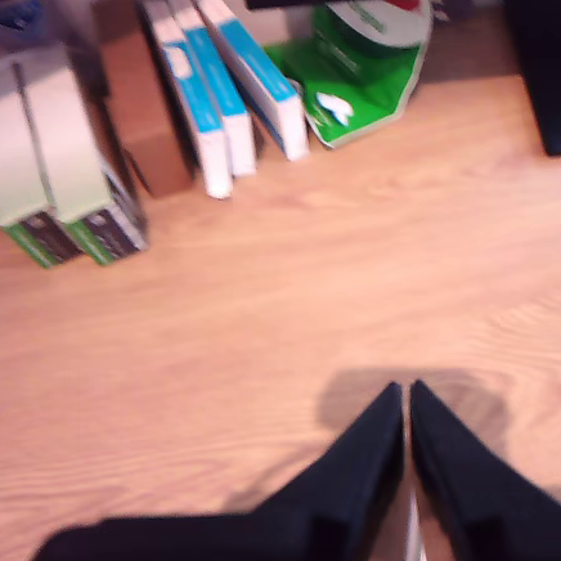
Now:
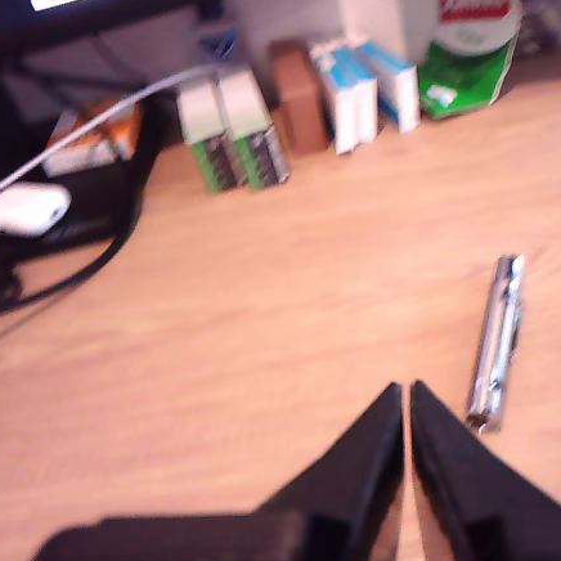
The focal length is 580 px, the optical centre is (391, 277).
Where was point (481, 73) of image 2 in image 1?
[384, 73]
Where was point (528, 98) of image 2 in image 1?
[438, 111]
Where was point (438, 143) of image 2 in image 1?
[334, 188]
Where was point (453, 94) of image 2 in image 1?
[350, 106]
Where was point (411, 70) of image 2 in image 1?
[294, 97]
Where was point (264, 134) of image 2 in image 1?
[108, 212]
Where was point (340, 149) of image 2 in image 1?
[211, 194]
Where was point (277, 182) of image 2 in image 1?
[135, 250]
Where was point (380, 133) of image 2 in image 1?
[261, 157]
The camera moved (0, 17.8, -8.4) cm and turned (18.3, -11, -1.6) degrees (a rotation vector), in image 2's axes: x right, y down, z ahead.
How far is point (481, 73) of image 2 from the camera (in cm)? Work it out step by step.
Same point in image 1: (384, 73)
Lens distortion: small
Without the rotation = (384, 73) rotated by (-18.3, 11, 1.6) degrees = (498, 266)
Parallax in y = 266 - 73 = 193 px
Pixels from centre = 266 - 277 = -11 px
Depth = (focal length · move down - pixels from centre · move ahead) / parallax = (580 · 17.8 - (-11) · (-8.4)) / 193 = (10324 - 92.4) / 193 = 10231.6 / 193 = 53.0 cm
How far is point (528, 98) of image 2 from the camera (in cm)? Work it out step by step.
Same point in image 1: (438, 111)
Lens distortion: small
Without the rotation = (438, 111) rotated by (-18.3, 11, 1.6) degrees = (552, 302)
Parallax in y = 302 - 98 = 204 px
Pixels from centre = 302 - 277 = 25 px
Depth = (focal length · move down - pixels from centre · move ahead) / parallax = (580 · 17.8 - 25 · (-8.4)) / 204 = (10324 - (-210)) / 204 = 10534 / 204 = 51.6 cm
